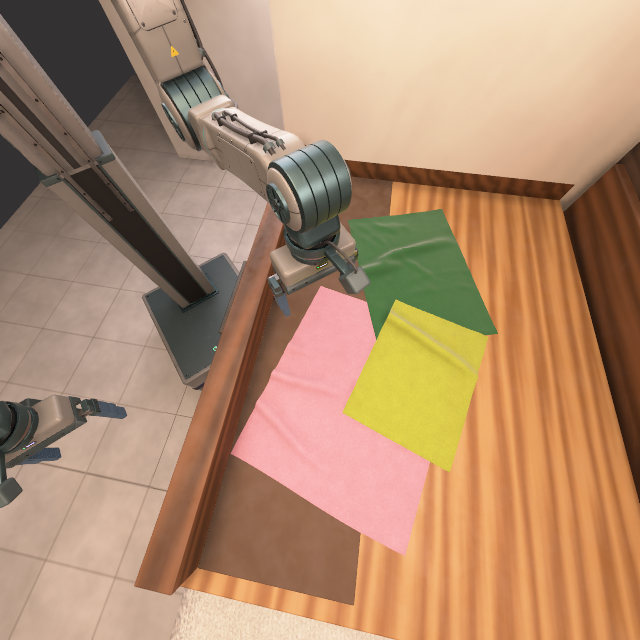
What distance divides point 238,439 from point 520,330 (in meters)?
0.706

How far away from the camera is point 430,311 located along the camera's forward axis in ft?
2.186

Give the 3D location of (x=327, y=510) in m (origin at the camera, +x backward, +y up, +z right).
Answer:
(-0.498, -0.361, 0.014)

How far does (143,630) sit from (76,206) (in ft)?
4.746

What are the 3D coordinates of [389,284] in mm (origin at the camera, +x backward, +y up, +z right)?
(-699, 95, 185)

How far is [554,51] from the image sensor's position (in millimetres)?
535

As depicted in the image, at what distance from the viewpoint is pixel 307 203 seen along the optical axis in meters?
0.240

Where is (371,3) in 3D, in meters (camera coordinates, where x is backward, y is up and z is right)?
(-0.520, 0.627, 0.102)

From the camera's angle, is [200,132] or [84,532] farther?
[84,532]

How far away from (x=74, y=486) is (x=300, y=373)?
51.17 inches

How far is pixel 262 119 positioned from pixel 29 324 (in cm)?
179.7

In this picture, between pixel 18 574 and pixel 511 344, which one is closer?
pixel 511 344

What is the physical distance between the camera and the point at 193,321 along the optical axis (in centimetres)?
116.5

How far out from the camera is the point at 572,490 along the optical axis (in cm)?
51.0

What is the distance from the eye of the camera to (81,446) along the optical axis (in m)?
1.202

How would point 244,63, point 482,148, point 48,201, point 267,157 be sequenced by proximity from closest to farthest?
point 267,157 < point 482,148 < point 244,63 < point 48,201

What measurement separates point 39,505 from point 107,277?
114.1 centimetres

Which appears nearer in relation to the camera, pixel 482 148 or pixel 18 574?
pixel 482 148

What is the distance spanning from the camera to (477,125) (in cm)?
67.5

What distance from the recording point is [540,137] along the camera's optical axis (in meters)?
0.675

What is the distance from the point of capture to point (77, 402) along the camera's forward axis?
423 millimetres

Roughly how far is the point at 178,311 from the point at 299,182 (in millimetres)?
1142

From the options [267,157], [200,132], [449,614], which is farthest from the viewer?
[449,614]
